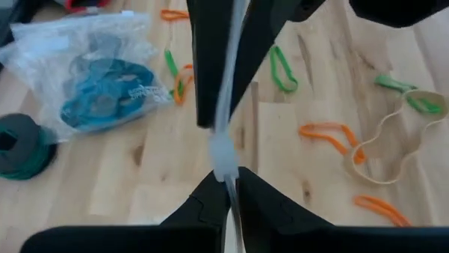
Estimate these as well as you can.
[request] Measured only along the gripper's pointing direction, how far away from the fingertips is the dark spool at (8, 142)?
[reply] 14.3 cm or so.
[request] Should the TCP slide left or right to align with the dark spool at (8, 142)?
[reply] Left, as far as I can tell.
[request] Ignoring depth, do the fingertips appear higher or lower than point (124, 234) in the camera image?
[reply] The fingertips are higher in the camera image.
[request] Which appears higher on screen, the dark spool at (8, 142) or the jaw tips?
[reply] In the image, the dark spool at (8, 142) appears higher than the jaw tips.
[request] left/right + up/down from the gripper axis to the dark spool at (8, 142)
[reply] Move 23.0 cm left and 3.9 cm down.
